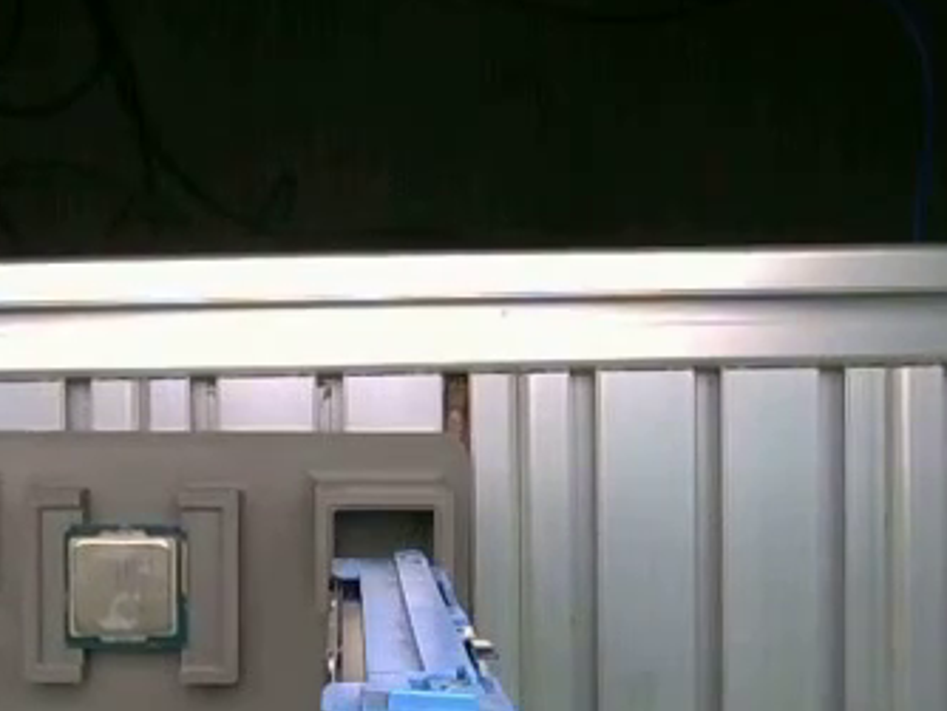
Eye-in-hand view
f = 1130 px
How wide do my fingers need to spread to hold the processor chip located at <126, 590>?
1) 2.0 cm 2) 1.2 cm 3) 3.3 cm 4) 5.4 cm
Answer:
3) 3.3 cm
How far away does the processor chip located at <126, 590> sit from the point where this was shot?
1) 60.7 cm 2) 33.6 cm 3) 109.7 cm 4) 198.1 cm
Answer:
2) 33.6 cm
